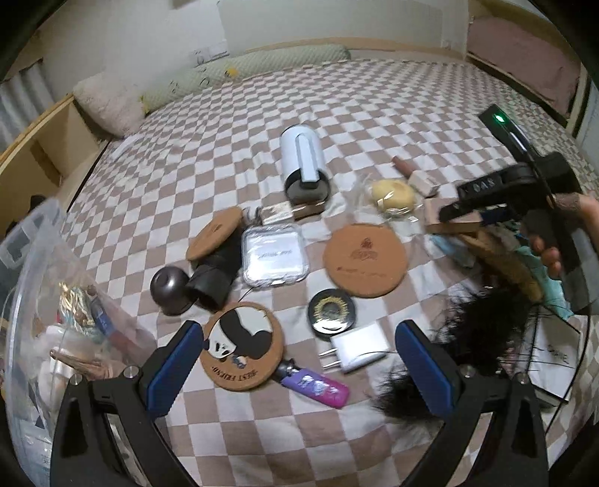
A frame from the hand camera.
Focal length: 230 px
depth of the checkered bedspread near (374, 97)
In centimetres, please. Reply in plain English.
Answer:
From where the picture was taken, the checkered bedspread near (374, 97) is about 48.0 cm away.
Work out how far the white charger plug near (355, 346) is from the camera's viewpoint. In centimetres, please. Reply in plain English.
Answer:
The range from the camera to the white charger plug near (355, 346) is 18.8 cm.
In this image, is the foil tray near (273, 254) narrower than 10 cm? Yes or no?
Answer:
Yes
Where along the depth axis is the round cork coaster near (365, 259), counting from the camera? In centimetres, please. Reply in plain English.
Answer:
The estimated depth of the round cork coaster near (365, 259) from the camera is 25.0 cm.
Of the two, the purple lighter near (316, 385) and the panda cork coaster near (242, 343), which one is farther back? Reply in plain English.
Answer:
Seen from the camera, of the purple lighter near (316, 385) and the panda cork coaster near (242, 343) the further one is the panda cork coaster.
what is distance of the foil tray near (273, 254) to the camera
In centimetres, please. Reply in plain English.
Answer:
The foil tray near (273, 254) lies at roughly 26.8 cm from the camera.
